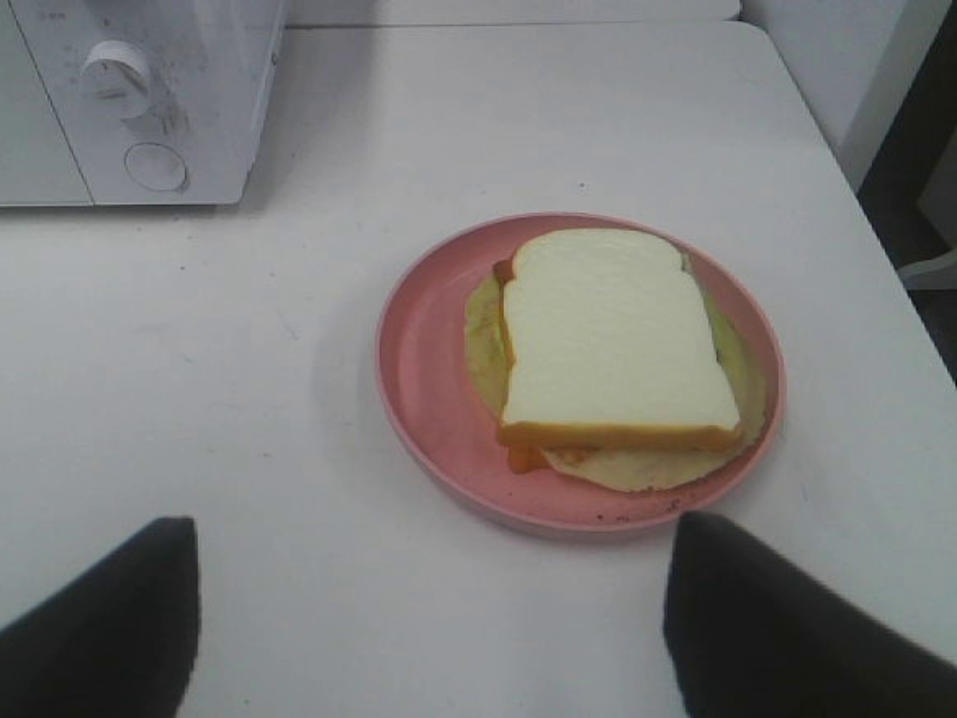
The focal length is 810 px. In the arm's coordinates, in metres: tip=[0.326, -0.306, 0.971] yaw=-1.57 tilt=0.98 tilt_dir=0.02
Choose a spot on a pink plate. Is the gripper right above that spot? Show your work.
Pink plate: at (426, 419)
Spot straight below the gripper: below the image
Gap right in the image ≈ -0.001 m
Gap up in the image ≈ 0.179 m
Image right, in the arm's axes = (cos(yaw), sin(yaw)) = (cos(-1.57), sin(-1.57)) = (0.001, -1.000)
Image up, in the arm's axes = (-sin(yaw), cos(yaw)) = (1.000, 0.001)
Move = gap right · image right + gap up · image up = -0.001 · (0.001, -1.000) + 0.179 · (1.000, 0.001) = (0.179, 0.001) m
Goal = tip + move = (0.326, -0.306) + (0.179, 0.001) = (0.505, -0.305) m
Distance to move = √(0.179² + 0.001²) = 0.179 m
Lined up (within 0.02 m)? 0.179 ≥ 0.02, so no
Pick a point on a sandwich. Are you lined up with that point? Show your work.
Sandwich: at (614, 345)
Spot straight below the gripper: below the image
Gap right in the image ≈ 0.090 m
Gap up in the image ≈ 0.190 m
Image right, in the arm's axes = (cos(yaw), sin(yaw)) = (cos(-1.57), sin(-1.57)) = (0.001, -1.000)
Image up, in the arm's axes = (-sin(yaw), cos(yaw)) = (1.000, 0.001)
Move = gap right · image right + gap up · image up = 0.090 · (0.001, -1.000) + 0.190 · (1.000, 0.001) = (0.190, -0.090) m
Goal = tip + move = (0.326, -0.306) + (0.190, -0.090) = (0.516, -0.396) m
Distance to move = √(0.190² + (-0.090)²) = 0.210 m
Lined up (within 0.02 m)? 0.210 ≥ 0.02, so no
